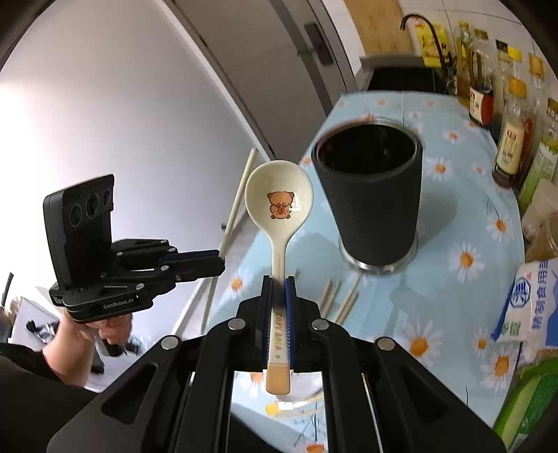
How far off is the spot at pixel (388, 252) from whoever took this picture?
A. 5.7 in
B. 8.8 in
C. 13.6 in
B. 8.8 in
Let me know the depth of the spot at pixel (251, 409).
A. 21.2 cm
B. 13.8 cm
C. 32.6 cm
A. 21.2 cm
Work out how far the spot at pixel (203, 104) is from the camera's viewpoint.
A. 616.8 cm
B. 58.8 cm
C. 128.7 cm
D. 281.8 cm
C. 128.7 cm
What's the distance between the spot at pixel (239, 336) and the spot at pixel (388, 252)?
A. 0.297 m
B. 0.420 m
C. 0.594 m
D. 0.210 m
D. 0.210 m
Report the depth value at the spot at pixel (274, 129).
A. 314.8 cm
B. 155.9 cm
B. 155.9 cm
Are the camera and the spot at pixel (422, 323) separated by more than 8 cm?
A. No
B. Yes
B. Yes
